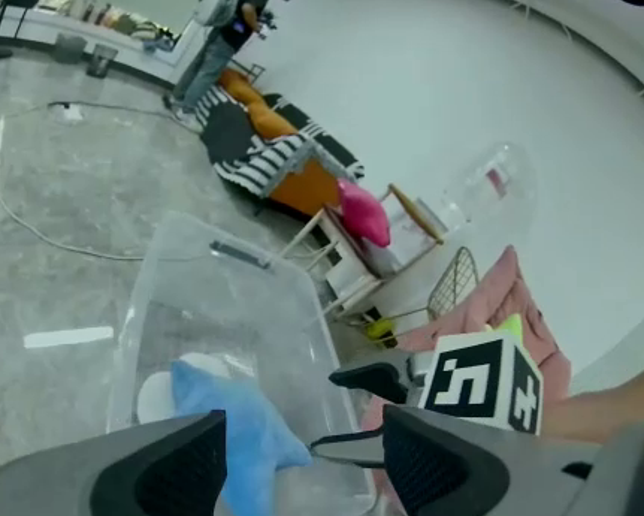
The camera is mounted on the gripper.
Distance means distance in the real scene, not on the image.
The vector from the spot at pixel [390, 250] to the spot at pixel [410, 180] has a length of 23.2 inches.
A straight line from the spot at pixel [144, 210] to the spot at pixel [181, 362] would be 26.0 inches long.
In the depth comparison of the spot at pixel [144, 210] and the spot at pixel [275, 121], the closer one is the spot at pixel [144, 210].
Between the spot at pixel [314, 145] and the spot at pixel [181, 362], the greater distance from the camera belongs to the spot at pixel [314, 145].
